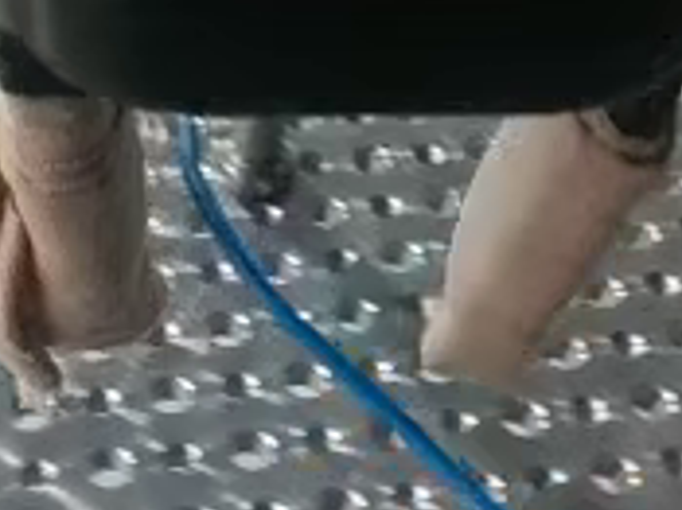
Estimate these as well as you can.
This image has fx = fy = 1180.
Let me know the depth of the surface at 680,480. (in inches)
It's roughly 9.7 in from the lens.
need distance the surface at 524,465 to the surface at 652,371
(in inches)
About 1.5 in apart.
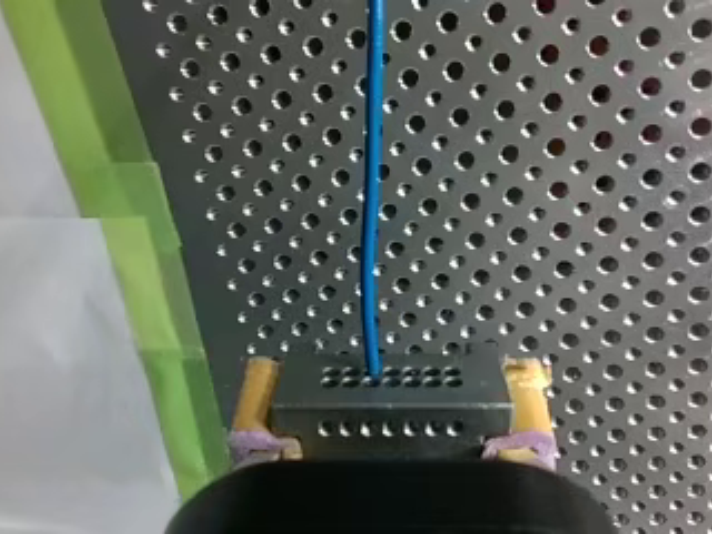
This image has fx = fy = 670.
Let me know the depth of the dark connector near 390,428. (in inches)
It's roughly 4.5 in from the lens.
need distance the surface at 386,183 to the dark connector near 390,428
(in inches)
About 8.5 in apart.
